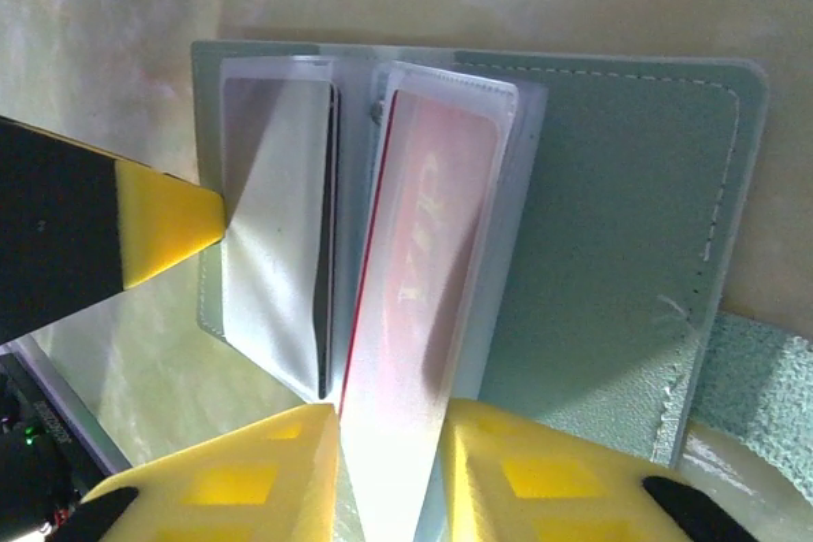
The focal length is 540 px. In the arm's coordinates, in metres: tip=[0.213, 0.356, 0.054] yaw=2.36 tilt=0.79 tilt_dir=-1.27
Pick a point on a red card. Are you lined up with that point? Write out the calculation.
Red card: at (416, 259)
Where the gripper would land if lowered vertically: (464, 383)
Offset right in the picture ≈ -0.006 m
Offset up in the picture ≈ 0.026 m
Picture right, in the arm's axes = (cos(yaw), sin(yaw)) = (cos(2.36), sin(2.36)) = (-0.710, 0.704)
Picture up, in the arm's axes = (-sin(yaw), cos(yaw)) = (-0.704, -0.710)
Move = offset right × picture right + offset up × picture up = -0.006 × (-0.710, 0.704) + 0.026 × (-0.704, -0.710) = (-0.014, -0.023) m
Target = tip + move = (0.213, 0.356) + (-0.014, -0.023) = (0.199, 0.333) m
Distance to move = √((-0.014)² + (-0.023)²) = 0.027 m
Lined up (within 0.02 m)? 0.027 ≥ 0.02, so no
